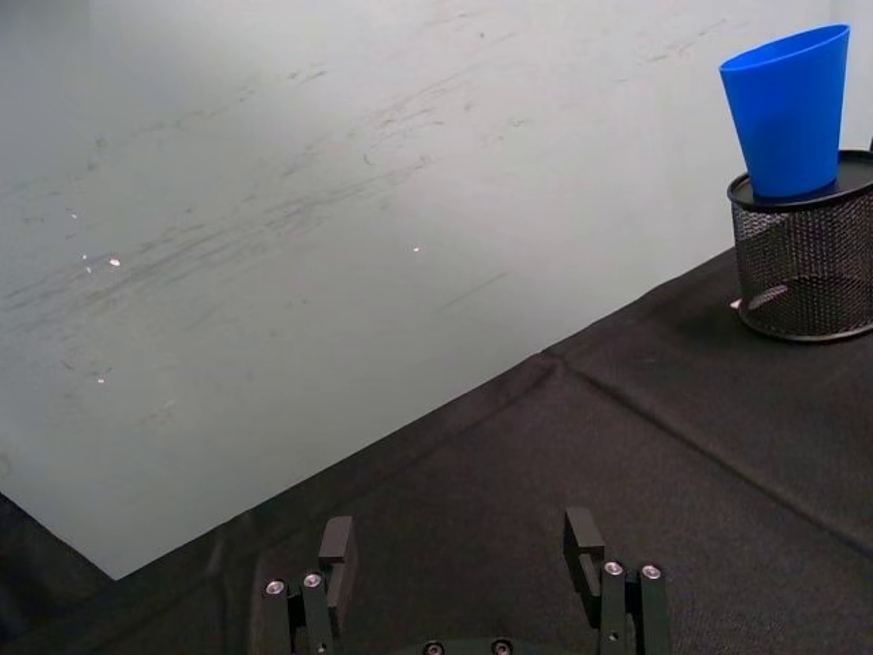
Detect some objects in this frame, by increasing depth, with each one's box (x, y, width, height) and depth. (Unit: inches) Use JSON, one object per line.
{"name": "blue plastic cup", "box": [720, 25, 130, 173], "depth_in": 11.4}
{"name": "black mesh basket", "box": [728, 151, 145, 190], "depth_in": 12.5}

